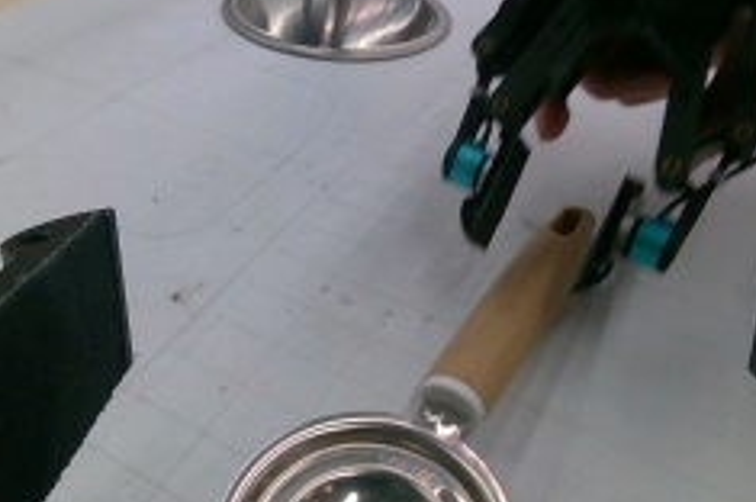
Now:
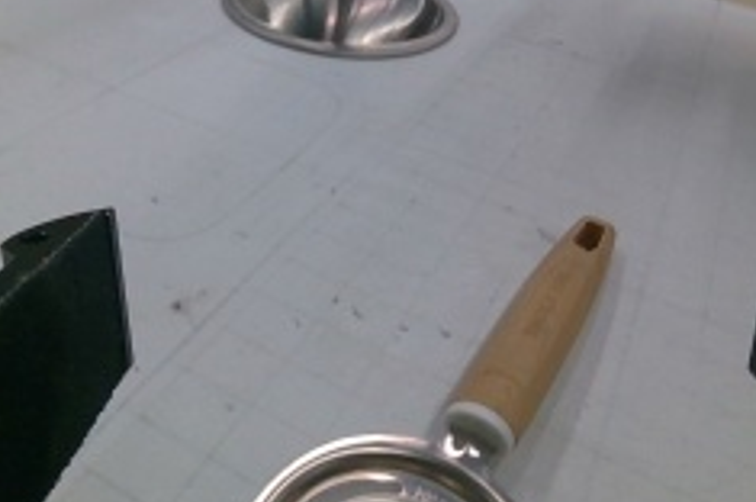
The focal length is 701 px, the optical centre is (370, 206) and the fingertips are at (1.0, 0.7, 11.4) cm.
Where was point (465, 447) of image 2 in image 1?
[439, 418]
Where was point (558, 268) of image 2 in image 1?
[534, 252]
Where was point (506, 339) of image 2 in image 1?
[481, 317]
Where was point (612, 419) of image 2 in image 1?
[587, 394]
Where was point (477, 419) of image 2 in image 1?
[449, 391]
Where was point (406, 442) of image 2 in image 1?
[386, 416]
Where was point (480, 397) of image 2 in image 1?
[453, 371]
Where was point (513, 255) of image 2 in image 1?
[497, 244]
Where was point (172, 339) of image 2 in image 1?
[170, 327]
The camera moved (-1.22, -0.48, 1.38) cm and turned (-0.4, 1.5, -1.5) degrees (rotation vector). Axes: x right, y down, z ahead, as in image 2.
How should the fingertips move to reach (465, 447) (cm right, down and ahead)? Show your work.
Match in image 1: (439, 418)
Lens distortion: small
Without the rotation = (439, 418) rotated by (0.4, -1.5, 1.5) degrees = (415, 414)
Parallax in x = 415 - 465 = -50 px
Pixels from centre = 415 - 370 = 45 px
Depth = (focal length × move right - pixels from centre × move ahead) / parallax = (701 × (-1.22) - 45 × 1.38) / (-50) = (-855.22 - 62.1) / (-50) = -917.32 / (-50) = 18.3 cm
Right of the camera = (x - centre x) × depth / focal length = (465 - 370) × 18.3 / 701 = 2.5 cm
Down from the camera = (y - centre y) × depth / focal length = (447 - 206) × 18.3 / 701 = 6.3 cm
Offset = (right, down, depth) - fingertips = (2.5, 6.3, 18.3) - (1.0, 0.7, 11.4) = (1.5, 5.6, 6.9) cm
Between the fingers? no
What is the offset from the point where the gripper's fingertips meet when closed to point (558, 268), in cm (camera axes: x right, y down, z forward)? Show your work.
Match in image 1: (534, 252)
Lens distortion: small
Without the rotation = (534, 252) rotated by (0.4, -1.5, 1.5) degrees = (514, 251)
Parallax in x = 514 - 558 = -44 px
Pixels from centre = 514 - 370 = 144 px
Depth = (focal length × move right - pixels from centre × move ahead) / parallax = (701 × (-1.22) - 144 × 1.38) / (-44) = (-855.22 - 198.72) / (-44) = -1053.94 / (-44) = 24.0 cm
Right of the camera = (x - centre x) × depth / focal length = (558 - 370) × 24.0 / 701 = 6.4 cm
Down from the camera = (y - centre y) × depth / focal length = (268 - 206) × 24.0 / 701 = 2.1 cm
Offset = (right, down, depth) - fingertips = (6.4, 2.1, 24.0) - (1.0, 0.7, 11.4) = (5.4, 1.4, 12.6) cm
Between the fingers? no
